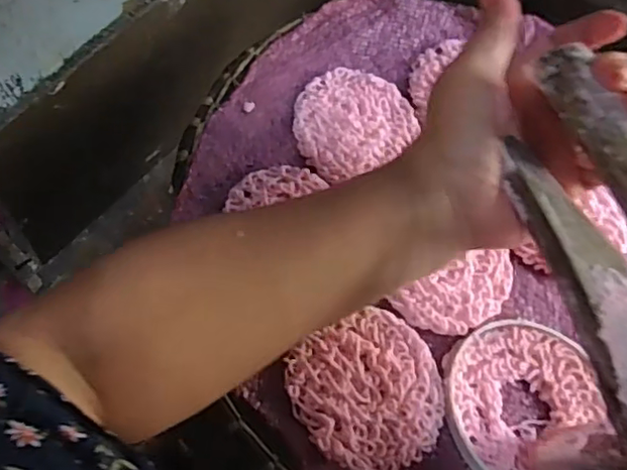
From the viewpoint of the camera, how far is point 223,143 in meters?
0.348

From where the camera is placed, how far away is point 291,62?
382mm

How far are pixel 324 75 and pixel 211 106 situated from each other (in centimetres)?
8.0

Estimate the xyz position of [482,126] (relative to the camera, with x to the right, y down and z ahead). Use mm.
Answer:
(72, -51, 284)

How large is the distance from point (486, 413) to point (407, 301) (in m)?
0.065

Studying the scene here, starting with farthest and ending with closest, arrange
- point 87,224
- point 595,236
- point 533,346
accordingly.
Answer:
1. point 87,224
2. point 533,346
3. point 595,236

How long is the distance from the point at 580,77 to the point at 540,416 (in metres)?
0.179

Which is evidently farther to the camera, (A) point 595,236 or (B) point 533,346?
(B) point 533,346

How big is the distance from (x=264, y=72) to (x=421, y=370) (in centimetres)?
19.6

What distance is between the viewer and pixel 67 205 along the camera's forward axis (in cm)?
46.8

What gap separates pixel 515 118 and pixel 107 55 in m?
0.224

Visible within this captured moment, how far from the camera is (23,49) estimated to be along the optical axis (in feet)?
1.014

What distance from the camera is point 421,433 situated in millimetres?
325

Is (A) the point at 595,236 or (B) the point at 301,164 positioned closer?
(A) the point at 595,236

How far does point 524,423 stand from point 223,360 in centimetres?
18.0

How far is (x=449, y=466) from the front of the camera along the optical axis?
32.6cm

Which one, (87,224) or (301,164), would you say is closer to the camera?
(301,164)

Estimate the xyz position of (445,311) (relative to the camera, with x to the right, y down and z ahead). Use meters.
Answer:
(0.067, 0.039, 0.351)

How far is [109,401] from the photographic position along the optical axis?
0.216 metres

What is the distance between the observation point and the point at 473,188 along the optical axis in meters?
0.283

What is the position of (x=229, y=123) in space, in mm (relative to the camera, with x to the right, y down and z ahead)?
(-52, -69, 353)

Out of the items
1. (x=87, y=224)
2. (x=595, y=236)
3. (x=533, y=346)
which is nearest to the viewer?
(x=595, y=236)

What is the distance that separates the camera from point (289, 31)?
38.8 centimetres
